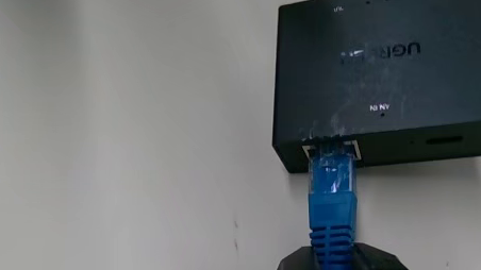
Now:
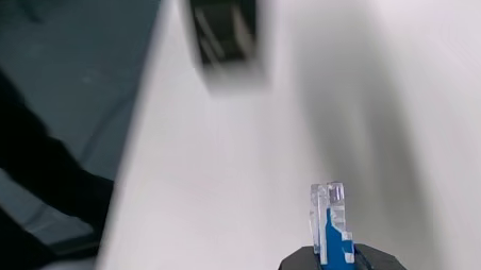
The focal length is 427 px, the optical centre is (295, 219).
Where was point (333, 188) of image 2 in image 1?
moved
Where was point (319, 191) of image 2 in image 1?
moved
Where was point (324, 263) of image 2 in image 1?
on the gripper
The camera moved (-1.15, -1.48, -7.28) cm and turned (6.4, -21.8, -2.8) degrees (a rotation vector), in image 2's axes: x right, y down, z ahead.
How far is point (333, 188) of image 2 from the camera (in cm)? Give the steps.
Match in image 1: it moved, so can't triangulate
Depth ≈ 9.8 cm
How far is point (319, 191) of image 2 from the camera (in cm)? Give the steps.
Match in image 1: it moved, so can't triangulate
Depth ≈ 9.8 cm
